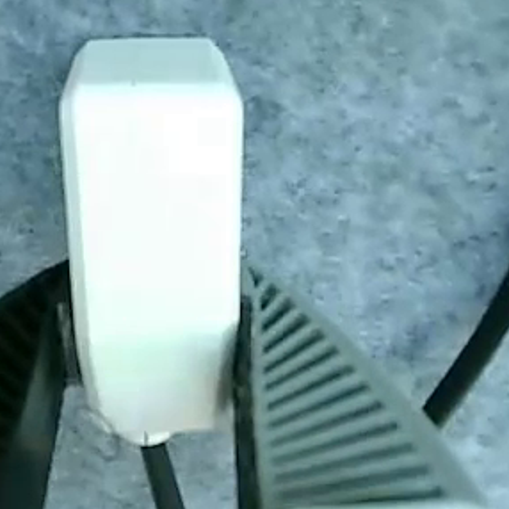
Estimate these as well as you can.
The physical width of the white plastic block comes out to 0.022 metres.
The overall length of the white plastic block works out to 0.058 metres.
